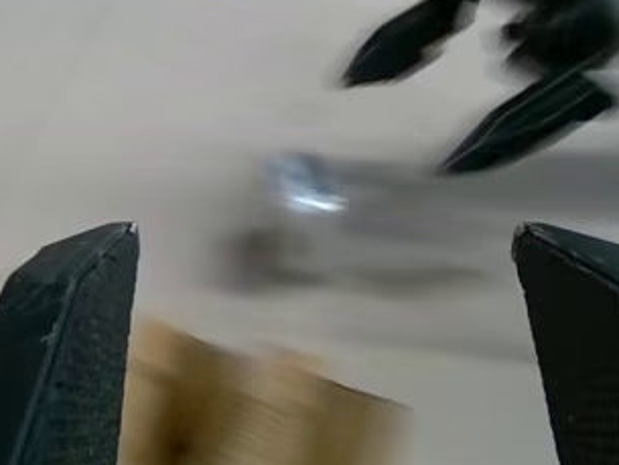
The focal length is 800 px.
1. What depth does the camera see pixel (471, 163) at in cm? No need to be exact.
32
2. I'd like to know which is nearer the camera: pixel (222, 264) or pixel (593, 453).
pixel (593, 453)
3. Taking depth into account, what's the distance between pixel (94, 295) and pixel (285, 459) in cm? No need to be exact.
14
